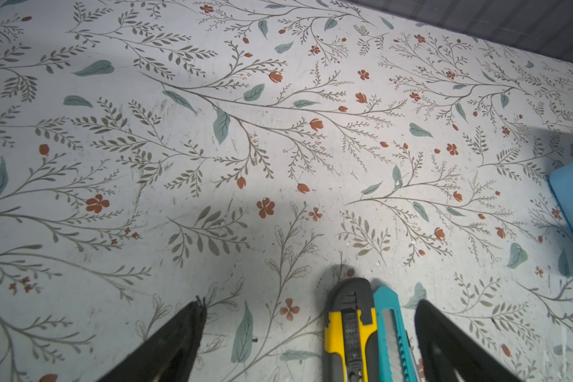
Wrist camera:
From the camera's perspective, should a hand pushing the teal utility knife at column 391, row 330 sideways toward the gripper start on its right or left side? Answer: right
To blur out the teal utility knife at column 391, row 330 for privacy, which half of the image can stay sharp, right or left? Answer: left
